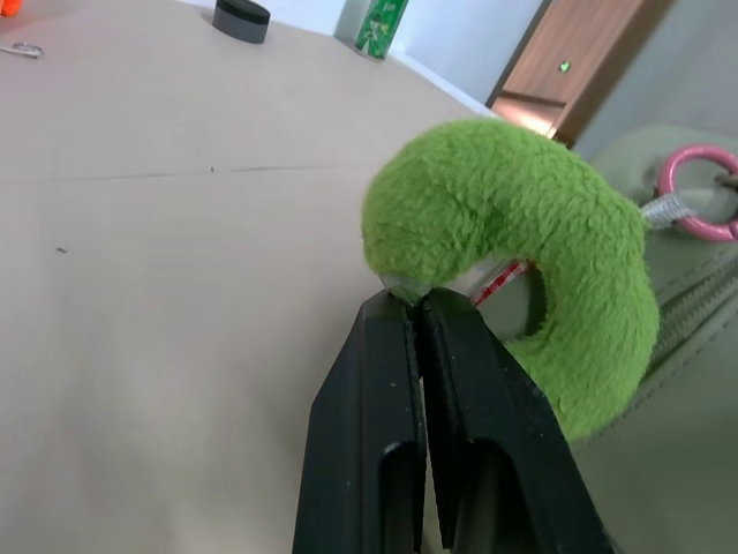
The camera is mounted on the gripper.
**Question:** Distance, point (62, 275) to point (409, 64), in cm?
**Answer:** About 77.4 cm.

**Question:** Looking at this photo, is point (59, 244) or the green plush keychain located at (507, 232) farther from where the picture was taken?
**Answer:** Point (59, 244).

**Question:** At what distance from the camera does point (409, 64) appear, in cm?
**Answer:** About 82.7 cm.

